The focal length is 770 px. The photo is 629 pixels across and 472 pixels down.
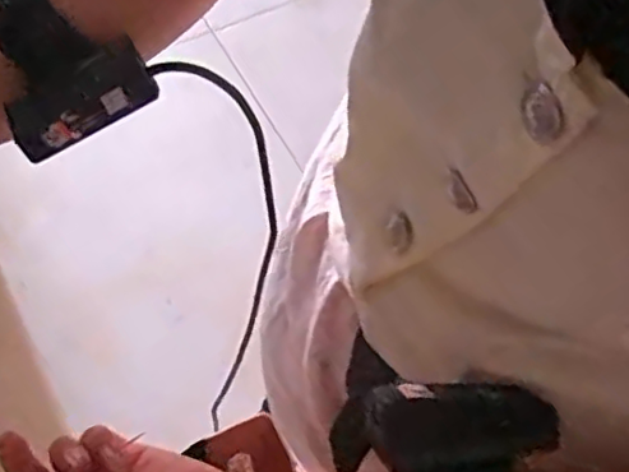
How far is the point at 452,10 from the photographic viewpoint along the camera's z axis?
0.822ft

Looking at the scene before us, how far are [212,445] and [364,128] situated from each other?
0.913 ft

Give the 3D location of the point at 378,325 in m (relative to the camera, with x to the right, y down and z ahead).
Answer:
(0.031, 0.046, 0.398)

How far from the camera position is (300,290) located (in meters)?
0.500

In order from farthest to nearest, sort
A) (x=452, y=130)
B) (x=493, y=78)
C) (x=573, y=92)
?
(x=452, y=130)
(x=493, y=78)
(x=573, y=92)

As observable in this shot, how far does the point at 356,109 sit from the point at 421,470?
161 mm

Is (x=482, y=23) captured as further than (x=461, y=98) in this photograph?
No

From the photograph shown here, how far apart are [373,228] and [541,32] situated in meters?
0.155

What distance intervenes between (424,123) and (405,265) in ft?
0.269

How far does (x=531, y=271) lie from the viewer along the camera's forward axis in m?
0.292

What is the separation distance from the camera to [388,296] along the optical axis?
377mm

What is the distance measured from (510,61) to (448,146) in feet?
0.179

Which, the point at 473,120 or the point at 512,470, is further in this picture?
the point at 512,470

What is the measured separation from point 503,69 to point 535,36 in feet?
0.063

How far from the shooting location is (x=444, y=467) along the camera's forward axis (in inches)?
13.20

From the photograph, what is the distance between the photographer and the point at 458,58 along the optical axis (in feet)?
0.848

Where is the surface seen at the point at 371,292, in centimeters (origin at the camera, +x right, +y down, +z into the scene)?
(2.7, 2.8, 38.1)

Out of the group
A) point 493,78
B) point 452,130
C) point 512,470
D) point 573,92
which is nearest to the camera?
point 573,92

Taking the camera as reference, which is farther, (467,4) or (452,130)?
(452,130)

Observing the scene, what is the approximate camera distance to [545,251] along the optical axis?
27.8 cm

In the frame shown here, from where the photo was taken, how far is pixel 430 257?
13.43 inches

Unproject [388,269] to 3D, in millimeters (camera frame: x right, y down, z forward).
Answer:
(33, 16, 365)

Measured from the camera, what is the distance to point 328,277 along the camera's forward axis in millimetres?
447
